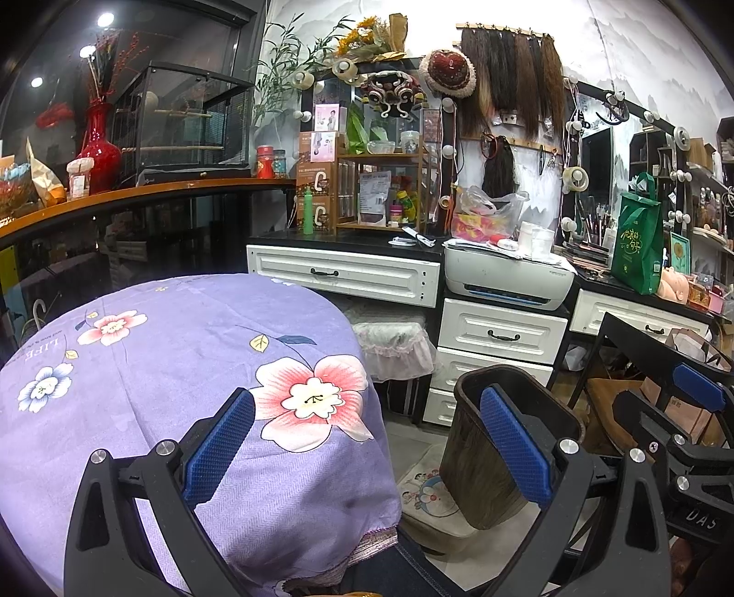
Identify the one closer to the camera: the purple floral cloth at (184,367) or the surface at (336,455).
Answer:
I'd say the surface at (336,455).
Camera-to-surface at (472,277) range (centimeters)?
Answer:
Looks like 78.2 cm.
Which would the camera see as farther away: the surface at (436,70) or the surface at (308,149)?
Answer:
The surface at (308,149) is the farther one.
Depth ordering question: the surface at (482,531) in front of the surface at (228,146) relative to the camera? Write 1 for yes and 0 for no.
Answer:
1
So how far away from us is the surface at (525,232) in this picture (centimeters)?
Answer:
It's about 72.0 cm away.
